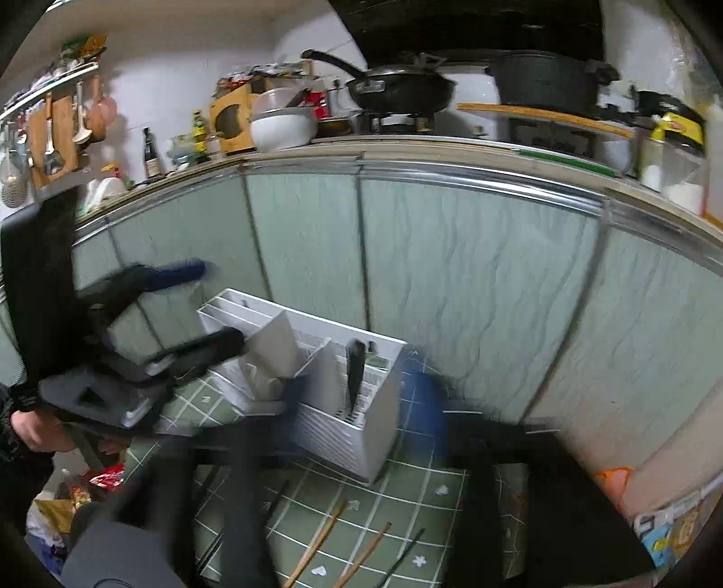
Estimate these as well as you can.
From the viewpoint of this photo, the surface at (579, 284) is 33.4 centimetres away.
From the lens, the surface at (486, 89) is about 69.0 centimetres away.
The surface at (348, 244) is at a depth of 62.4 centimetres.
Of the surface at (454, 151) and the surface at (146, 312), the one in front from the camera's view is the surface at (454, 151).
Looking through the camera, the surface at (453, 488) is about 26.1 centimetres away.
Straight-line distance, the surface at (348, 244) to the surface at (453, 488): 51.9 centimetres.
